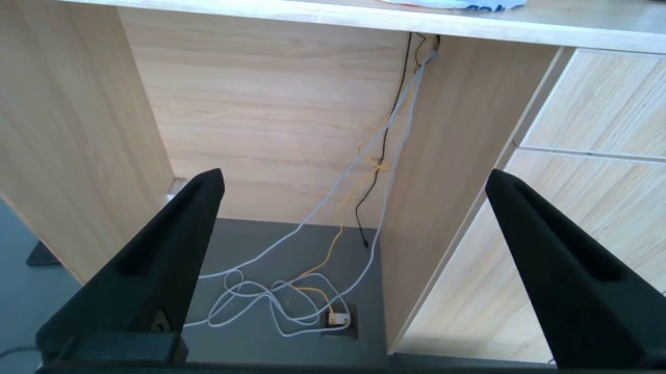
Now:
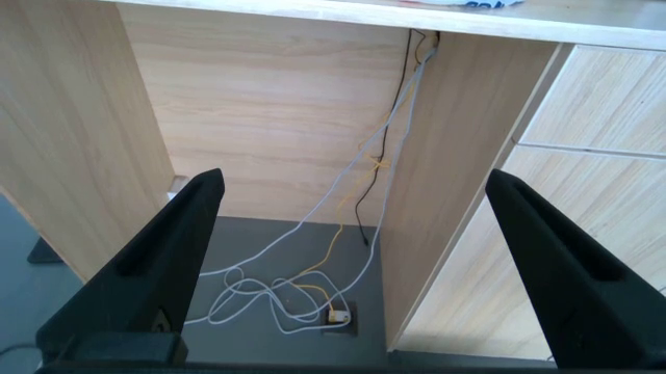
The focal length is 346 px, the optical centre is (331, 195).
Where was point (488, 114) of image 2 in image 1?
[490, 118]
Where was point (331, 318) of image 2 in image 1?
[331, 321]
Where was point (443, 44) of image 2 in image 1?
[443, 46]
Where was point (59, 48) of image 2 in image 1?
[59, 50]
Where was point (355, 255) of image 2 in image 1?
[354, 257]
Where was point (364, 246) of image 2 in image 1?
[364, 249]
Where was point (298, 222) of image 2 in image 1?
[298, 224]
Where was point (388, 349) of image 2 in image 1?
[389, 352]
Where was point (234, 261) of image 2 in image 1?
[234, 263]
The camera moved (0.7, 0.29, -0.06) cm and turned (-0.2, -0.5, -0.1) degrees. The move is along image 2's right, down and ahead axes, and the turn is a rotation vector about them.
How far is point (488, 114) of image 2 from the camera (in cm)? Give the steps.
Same point in image 1: (490, 118)
Lens distortion: small
Corrected for the turn = (490, 118) rotated by (0.2, 0.5, 0.1) degrees = (494, 117)
Shift in x = 494 − 488 = 6 px, too small to triangulate
Depth ≈ 43.9 cm
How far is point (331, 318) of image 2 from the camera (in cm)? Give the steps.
Same point in image 1: (331, 321)
Lens distortion: small
Corrected for the turn = (331, 321) rotated by (0.2, 0.5, 0.1) degrees = (334, 320)
Shift in x = 334 − 331 = 3 px, too small to triangulate
Depth ≈ 98.5 cm
